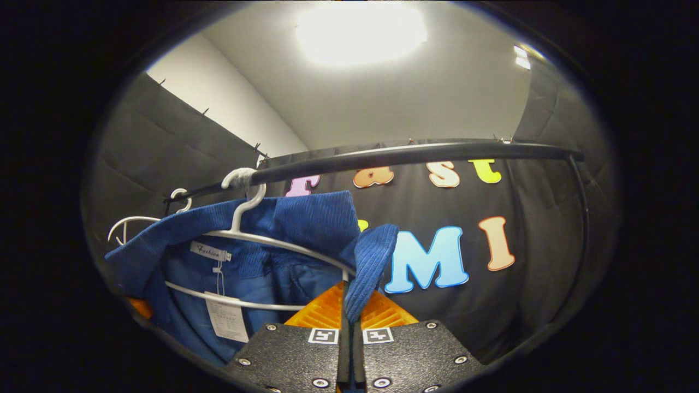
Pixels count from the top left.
So how far away from us is the spot at <414, 127> in this picture, in cm? A rough figure will do. Tell me briefly.
Roughly 222cm.
Measure how far the spot at <268, 275> and the spot at <312, 170> are from each other. Report lengths in cm. A rough figure will do. Tell me briefly.
roughly 15cm
What's the distance to the spot at <312, 170> from the camera position, in cm? A rough figure will do. Answer in a sentence.
It's 17cm away.
I'd like the distance from the camera to the spot at <452, 149>. Report lengths in cm. A rough figure will do. Answer in a sentence.
That's 12cm.
